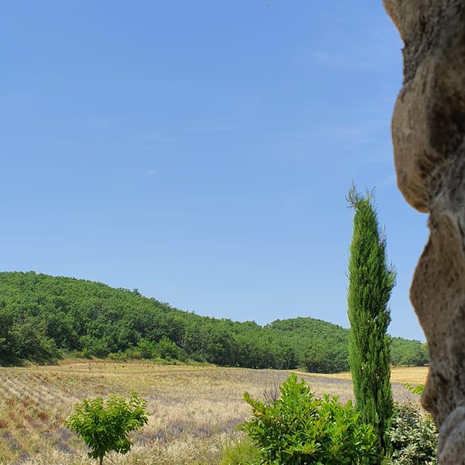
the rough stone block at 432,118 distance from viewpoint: 35.9 inches.
